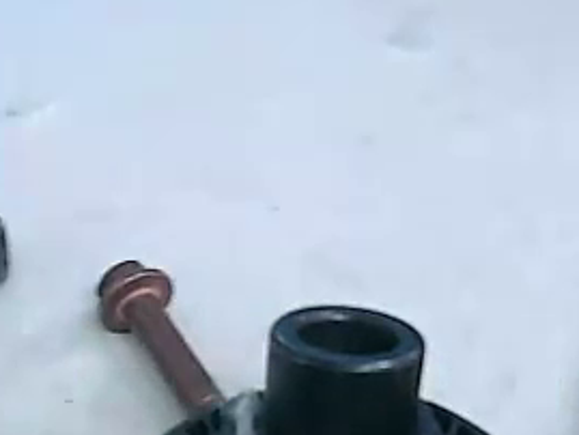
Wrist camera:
Is the surface at 216,194 located more distant from the camera compared to the black sleeve seen at 343,375? Format: JSON
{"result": true}
Depth to the surface at 153,33, please. (Unit: inches) Format: JSON
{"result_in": 14.1}
Work out which of the surface at 313,414 and the surface at 496,390 is closer to the camera. Format: JSON
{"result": "surface at 313,414"}
